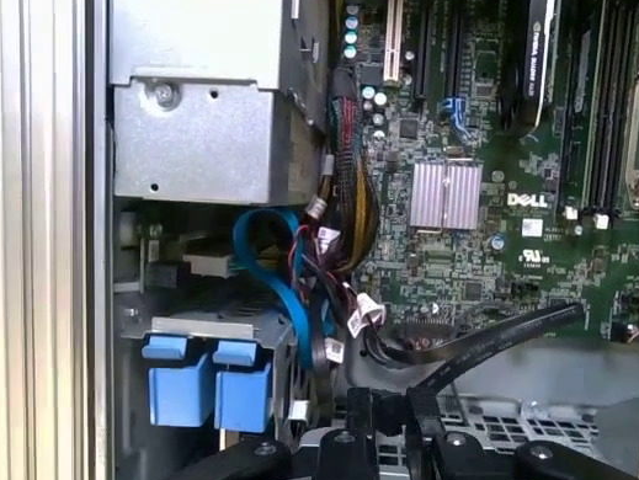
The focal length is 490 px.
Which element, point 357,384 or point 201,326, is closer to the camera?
point 201,326

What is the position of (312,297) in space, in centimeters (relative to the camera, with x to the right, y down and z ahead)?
(-0.4, 3.1, 26.2)

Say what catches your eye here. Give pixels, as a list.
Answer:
- black cable (506, 330)

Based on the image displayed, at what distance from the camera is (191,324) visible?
206 millimetres

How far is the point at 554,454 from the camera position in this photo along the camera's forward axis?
0.097 metres

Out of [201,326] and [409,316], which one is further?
[409,316]

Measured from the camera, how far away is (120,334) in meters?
0.211

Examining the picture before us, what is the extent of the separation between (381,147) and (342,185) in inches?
3.21

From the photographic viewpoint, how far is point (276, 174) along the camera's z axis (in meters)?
0.199

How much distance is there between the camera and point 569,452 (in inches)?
3.85

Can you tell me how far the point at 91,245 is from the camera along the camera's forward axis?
0.195m

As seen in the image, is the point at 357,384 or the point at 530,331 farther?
the point at 357,384

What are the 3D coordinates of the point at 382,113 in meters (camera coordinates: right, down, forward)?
(0.042, -0.083, 0.320)

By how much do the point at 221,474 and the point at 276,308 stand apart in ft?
0.532

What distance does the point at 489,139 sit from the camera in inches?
12.41

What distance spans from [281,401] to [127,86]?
150mm

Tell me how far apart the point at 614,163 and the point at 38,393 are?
1.494ft

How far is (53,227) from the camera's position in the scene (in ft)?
1.247
